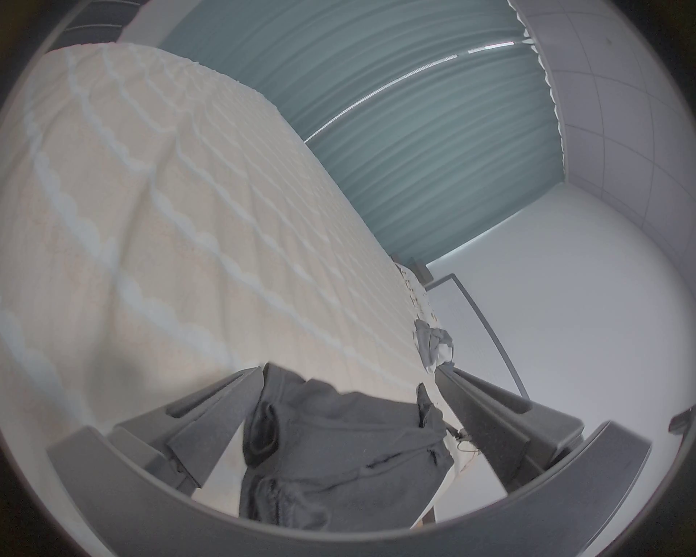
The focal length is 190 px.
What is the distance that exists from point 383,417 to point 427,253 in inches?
78.13

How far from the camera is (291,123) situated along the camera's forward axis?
3.533 ft

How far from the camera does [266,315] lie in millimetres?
170

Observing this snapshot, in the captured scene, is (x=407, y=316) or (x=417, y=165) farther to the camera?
(x=417, y=165)

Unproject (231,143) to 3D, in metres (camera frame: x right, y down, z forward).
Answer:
(-0.198, -0.233, 0.250)

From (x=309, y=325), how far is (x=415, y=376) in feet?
1.46

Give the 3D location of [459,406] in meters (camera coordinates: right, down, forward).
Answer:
(0.051, 0.058, 0.067)

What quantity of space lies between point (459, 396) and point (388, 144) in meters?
1.60

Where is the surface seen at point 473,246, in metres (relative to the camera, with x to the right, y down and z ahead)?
(1.396, -0.359, 1.819)

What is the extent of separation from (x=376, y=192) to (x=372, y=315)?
1345mm

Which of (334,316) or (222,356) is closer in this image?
(222,356)

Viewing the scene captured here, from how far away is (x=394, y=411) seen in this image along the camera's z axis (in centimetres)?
28.1

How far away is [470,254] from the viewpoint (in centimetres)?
180.3

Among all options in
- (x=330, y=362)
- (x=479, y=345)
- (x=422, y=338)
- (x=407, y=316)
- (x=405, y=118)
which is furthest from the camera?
(x=479, y=345)

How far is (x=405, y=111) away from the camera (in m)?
1.06

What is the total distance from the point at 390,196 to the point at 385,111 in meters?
0.68

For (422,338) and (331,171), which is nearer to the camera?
(422,338)

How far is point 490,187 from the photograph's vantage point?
144.4 cm

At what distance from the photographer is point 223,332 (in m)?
0.12

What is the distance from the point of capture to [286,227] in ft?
0.93

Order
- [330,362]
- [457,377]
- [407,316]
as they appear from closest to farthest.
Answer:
[457,377] < [330,362] < [407,316]

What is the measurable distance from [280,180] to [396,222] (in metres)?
1.50

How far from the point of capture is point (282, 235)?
0.867 ft
